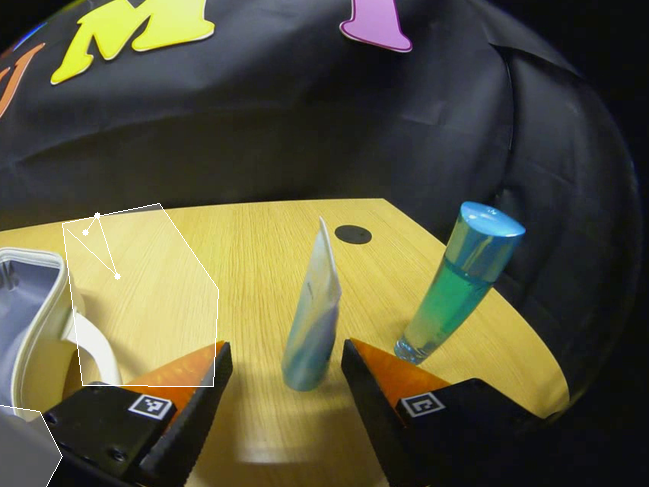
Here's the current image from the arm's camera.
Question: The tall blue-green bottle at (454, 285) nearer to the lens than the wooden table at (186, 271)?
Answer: Yes.

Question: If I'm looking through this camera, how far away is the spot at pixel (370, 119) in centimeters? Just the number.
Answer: 40

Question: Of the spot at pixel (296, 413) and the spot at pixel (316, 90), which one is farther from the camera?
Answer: spot at pixel (316, 90)

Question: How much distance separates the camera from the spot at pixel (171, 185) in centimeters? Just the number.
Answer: 35

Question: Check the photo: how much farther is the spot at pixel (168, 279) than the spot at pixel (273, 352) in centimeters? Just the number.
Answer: 5

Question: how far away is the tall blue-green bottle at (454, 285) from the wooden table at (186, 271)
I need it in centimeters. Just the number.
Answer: 26

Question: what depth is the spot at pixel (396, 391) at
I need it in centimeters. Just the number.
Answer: 9

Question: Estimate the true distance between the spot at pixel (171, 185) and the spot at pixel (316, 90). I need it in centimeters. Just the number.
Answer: 31

